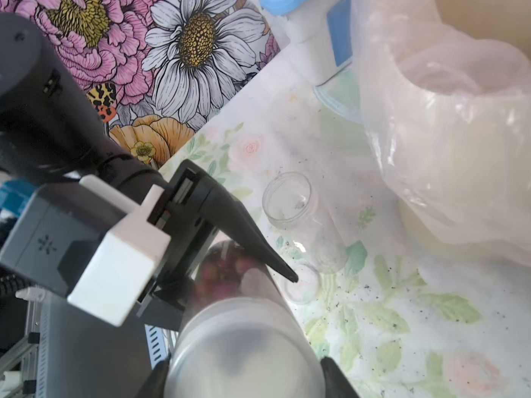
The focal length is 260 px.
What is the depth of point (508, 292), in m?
0.273
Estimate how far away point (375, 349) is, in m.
0.313
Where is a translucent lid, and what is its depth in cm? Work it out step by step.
Location: (245, 385)
Edges: (169, 370), (321, 370)
Size in the image = 321 - 169 = 152 px
Physical size: about 4.6 cm
Distance from the camera = focal length * physical size / size in the image = 260 * 4.6 / 152 = 7.9 cm
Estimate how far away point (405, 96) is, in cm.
12.7
